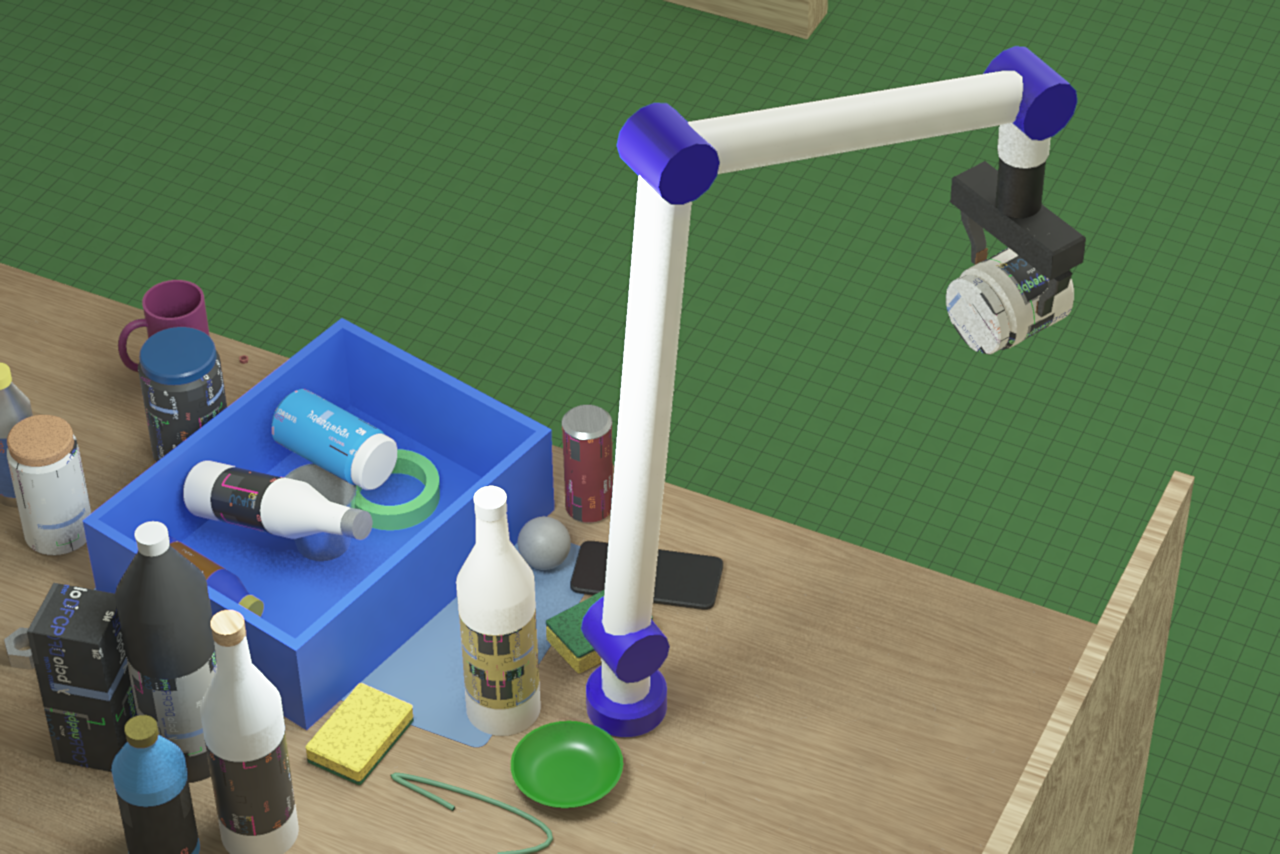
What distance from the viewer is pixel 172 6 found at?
17.140 feet

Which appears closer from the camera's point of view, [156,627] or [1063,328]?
[156,627]

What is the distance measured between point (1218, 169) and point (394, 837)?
8.048 ft

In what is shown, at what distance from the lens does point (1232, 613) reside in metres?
4.120

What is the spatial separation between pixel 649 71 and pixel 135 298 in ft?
3.305

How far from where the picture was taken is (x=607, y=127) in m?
4.953

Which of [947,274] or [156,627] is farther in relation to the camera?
[947,274]

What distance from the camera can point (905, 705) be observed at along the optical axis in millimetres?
2998

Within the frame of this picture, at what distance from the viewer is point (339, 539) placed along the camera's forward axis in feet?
10.277

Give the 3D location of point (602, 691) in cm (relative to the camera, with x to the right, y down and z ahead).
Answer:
(-3.8, 26.8, 296.9)

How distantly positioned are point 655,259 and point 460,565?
0.617 meters

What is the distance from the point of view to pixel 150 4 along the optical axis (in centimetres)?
522.9

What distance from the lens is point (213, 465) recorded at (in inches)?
122.38

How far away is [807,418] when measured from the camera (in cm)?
442.2

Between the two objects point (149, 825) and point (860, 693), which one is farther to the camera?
point (860, 693)

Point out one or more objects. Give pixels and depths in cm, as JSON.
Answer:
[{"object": "bottle", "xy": [168, 642], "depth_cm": 279.1}]

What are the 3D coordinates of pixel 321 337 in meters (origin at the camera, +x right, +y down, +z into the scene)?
(-0.352, -0.099, 3.240)

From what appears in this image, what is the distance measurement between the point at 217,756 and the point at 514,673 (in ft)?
1.047
